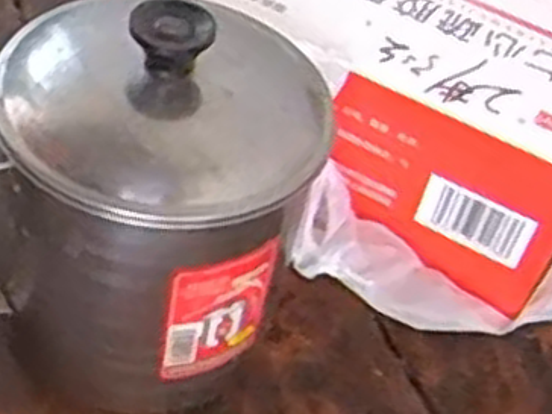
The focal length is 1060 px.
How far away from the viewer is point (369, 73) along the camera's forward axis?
1.286 feet

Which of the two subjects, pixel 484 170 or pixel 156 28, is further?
pixel 484 170

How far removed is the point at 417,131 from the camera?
1.282 feet

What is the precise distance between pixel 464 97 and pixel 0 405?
7.78 inches

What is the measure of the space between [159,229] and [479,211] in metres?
0.147

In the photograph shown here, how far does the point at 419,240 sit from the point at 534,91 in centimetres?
7.2

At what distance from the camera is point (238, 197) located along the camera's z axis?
0.303m

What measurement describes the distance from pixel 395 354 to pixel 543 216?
2.97 inches

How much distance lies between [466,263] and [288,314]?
71mm

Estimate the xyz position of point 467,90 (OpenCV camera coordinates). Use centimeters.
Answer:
(6.8, -4.2, 38.8)

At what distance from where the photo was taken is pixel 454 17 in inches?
16.20

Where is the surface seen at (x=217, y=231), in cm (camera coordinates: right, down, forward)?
(-1.7, 0.7, 30.4)

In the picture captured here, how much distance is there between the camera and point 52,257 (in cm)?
32.3

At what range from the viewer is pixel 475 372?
40.6cm

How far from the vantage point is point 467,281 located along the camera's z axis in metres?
0.419

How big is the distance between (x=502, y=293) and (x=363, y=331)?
0.055 m

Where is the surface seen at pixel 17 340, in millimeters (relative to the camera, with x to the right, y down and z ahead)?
(-90, 47, 363)

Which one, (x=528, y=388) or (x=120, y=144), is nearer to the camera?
(x=120, y=144)

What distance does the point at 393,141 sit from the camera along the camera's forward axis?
0.399 metres

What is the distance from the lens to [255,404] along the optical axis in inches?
15.03

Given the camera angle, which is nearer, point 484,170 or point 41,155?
point 41,155
